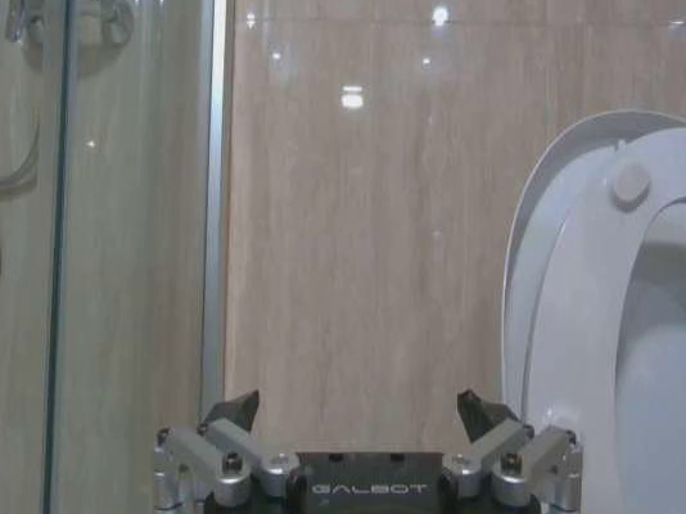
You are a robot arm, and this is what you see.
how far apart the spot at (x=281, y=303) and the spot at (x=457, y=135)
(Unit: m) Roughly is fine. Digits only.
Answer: 0.37
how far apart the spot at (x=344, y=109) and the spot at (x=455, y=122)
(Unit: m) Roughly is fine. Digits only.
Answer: 0.19
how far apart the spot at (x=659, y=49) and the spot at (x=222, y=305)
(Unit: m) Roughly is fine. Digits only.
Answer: 0.83
